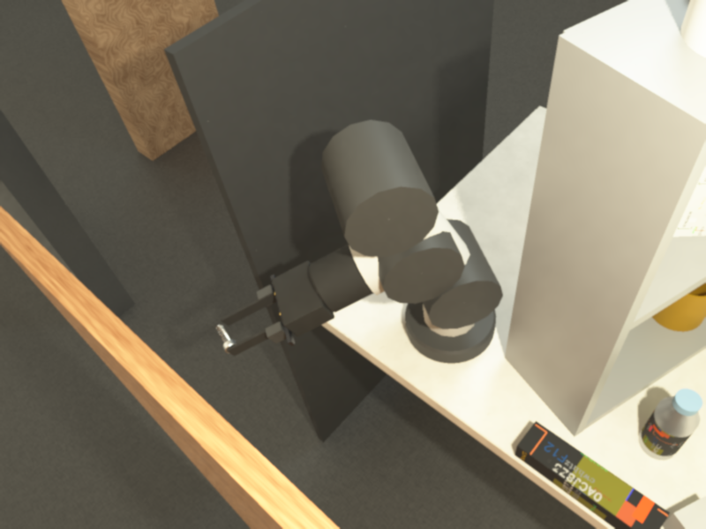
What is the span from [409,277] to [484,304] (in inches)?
5.84

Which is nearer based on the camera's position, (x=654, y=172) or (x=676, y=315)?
(x=654, y=172)

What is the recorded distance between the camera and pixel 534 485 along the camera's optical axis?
1.535m

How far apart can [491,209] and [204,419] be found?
85.2 centimetres

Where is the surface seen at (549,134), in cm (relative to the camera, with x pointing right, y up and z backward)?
(18.9, 12.5, -57.8)

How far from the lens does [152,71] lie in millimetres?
2308

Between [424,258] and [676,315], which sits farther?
[676,315]

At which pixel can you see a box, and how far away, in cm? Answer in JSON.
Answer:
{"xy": [589, 481], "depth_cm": 76.7}

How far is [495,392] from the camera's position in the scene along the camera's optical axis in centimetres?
89.5

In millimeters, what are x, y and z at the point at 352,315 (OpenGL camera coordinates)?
(-1, -85, -1010)

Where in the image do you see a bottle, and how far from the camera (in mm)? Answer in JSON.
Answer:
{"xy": [671, 424], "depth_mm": 739}

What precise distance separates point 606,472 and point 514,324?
8.65 inches

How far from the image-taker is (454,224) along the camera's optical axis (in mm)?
862

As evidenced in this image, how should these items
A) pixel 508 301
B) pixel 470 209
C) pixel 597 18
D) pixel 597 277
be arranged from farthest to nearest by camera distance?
pixel 470 209 → pixel 508 301 → pixel 597 277 → pixel 597 18

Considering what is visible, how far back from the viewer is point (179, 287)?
2.072m

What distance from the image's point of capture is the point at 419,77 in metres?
1.147

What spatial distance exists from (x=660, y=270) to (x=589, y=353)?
4.82 inches

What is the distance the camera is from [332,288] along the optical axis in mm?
780

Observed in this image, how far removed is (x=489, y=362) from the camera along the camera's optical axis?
0.927 m
